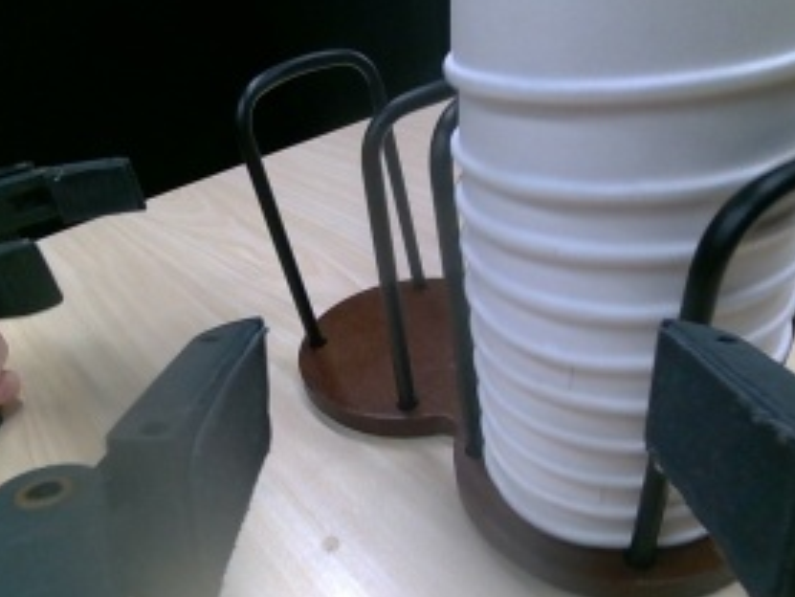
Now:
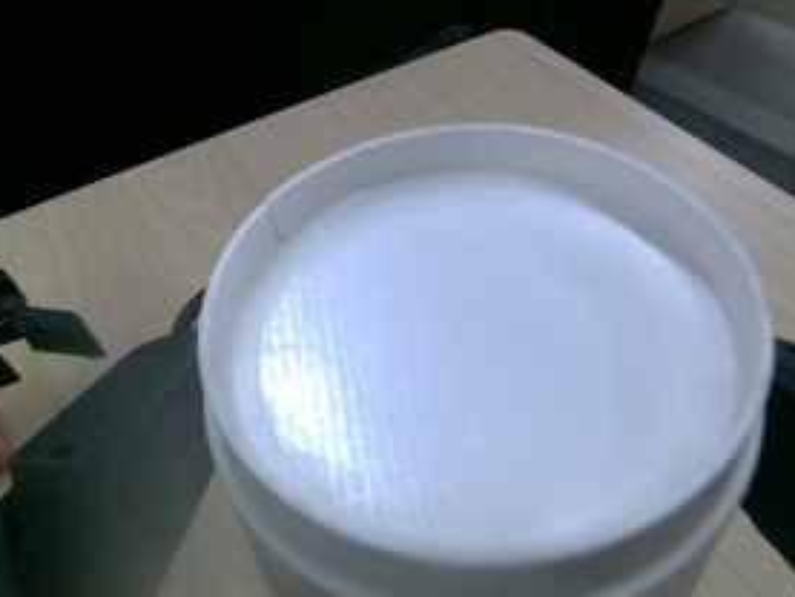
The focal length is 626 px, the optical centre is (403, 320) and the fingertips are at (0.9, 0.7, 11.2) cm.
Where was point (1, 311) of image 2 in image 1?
[33, 176]
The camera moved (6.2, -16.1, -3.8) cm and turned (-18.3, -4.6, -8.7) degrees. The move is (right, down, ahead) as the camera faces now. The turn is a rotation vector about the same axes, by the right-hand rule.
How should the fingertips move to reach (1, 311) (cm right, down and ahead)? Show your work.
In image 1: (33, 176)
Lens distortion: small
Without the rotation = (33, 176) rotated by (18.3, 4.6, 8.7) degrees = (93, -107)
Shift in y = -107 - 311 = -418 px
Pixels from centre = -107 - 320 = -427 px
Depth = (focal length * move down - pixels from centre * move ahead) / shift = (626 * (-16.1) - (-427) * (-3.8)) / (-418) = (-10078.6 - 1622.6) / (-418) = -11701.2 / (-418) = 28.0 cm
Right of the camera ≈ -18.2 cm
Down from the camera ≈ -0.4 cm
From the fingertips = (right, down, depth) - fingertips = (-18.2, -0.4, 28.0) - (0.9, 0.7, 11.2) = (-19.1, -1.1, 16.8) cm
Between the fingers? no
